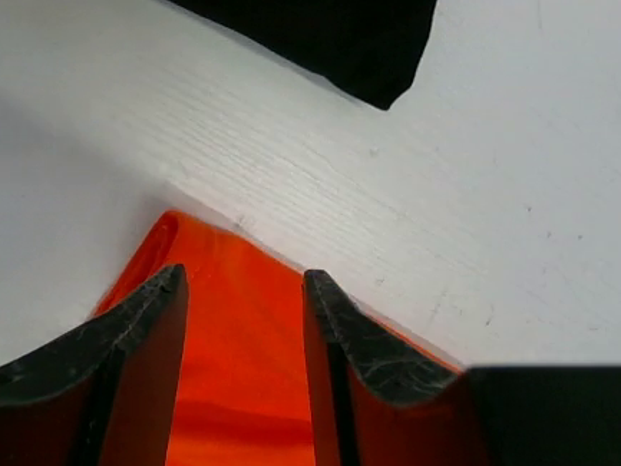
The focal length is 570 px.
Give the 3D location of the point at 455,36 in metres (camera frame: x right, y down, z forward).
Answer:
(0.065, -0.089, 0.258)

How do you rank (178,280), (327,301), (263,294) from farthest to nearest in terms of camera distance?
(263,294) → (178,280) → (327,301)

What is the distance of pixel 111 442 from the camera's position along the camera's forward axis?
8.2cm

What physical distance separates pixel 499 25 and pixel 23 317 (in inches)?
9.64

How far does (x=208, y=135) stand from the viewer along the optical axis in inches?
8.93

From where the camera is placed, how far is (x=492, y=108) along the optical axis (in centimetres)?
27.2

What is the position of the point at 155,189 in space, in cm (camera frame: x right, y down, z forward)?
(-6.3, -1.7, 22.4)

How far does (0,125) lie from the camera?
19.9cm

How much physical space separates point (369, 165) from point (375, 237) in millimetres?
33

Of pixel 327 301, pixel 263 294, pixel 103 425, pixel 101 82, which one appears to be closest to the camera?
pixel 103 425

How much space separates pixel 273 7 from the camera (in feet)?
0.66

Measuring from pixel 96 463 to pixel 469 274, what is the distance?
0.776 feet

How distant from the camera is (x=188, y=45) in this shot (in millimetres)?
217

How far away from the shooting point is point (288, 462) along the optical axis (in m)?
0.27

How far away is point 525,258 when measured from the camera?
0.973 feet

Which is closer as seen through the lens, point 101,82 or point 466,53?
point 101,82

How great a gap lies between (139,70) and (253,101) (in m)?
0.05

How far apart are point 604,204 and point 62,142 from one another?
0.27 meters

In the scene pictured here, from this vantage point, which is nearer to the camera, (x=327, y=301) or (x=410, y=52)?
(x=327, y=301)

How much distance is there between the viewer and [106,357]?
0.281 feet

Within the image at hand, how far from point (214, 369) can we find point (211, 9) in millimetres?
149

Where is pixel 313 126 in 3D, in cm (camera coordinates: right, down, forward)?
(0.1, -4.6, 24.2)
